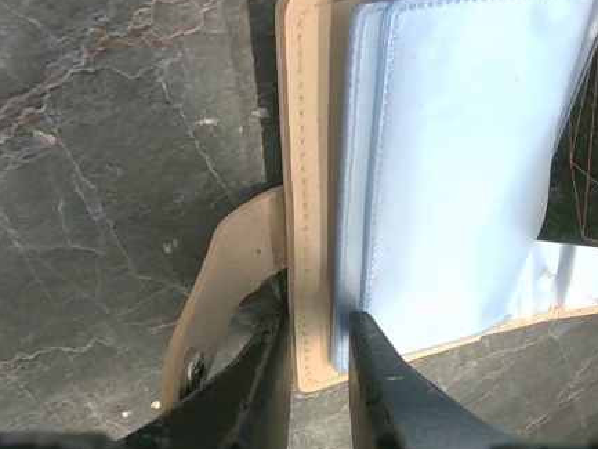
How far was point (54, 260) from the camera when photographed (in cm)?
12.3

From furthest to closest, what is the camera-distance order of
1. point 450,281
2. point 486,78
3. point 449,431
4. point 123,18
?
point 450,281 > point 486,78 > point 123,18 > point 449,431

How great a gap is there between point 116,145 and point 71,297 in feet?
0.115

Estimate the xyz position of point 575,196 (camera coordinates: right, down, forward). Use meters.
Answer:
(0.072, -0.007, 0.152)

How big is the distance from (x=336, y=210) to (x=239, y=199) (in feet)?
0.070

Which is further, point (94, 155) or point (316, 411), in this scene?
point (316, 411)

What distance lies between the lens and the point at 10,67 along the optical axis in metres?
0.105

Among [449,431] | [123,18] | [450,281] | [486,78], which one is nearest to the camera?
[449,431]

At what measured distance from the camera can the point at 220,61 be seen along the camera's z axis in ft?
0.381

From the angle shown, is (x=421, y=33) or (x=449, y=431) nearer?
(x=449, y=431)

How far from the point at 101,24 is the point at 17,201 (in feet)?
0.121

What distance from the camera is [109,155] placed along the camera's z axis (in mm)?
117

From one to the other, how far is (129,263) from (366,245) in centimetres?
5.3

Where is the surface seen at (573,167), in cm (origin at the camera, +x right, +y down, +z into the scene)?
(7.0, -1.4, 14.9)

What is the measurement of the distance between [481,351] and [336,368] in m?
0.054

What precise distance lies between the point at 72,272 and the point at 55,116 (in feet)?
0.109

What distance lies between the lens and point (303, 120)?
0.399 ft

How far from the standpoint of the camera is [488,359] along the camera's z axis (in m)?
0.187

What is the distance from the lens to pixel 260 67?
119 millimetres

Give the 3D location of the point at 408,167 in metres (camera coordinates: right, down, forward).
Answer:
(0.024, -0.012, 0.131)

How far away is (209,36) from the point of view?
0.372 feet

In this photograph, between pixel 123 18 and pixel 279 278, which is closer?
pixel 123 18

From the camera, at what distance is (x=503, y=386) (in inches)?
7.70
